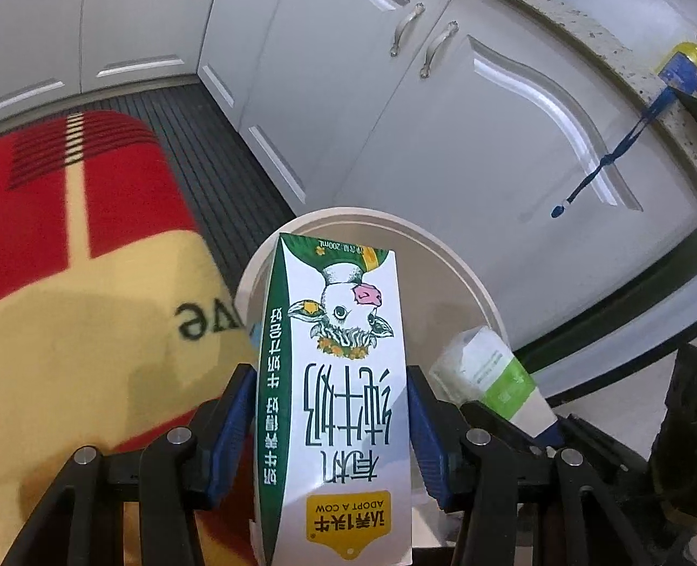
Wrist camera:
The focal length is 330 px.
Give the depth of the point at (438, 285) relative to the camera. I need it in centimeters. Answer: around 36.5 centimeters
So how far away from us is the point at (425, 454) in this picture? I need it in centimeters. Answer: around 8.6 centimeters
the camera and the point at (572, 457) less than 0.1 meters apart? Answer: yep
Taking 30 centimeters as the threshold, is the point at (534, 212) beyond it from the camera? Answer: yep
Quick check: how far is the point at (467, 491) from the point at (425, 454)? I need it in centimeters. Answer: around 2.3 centimeters
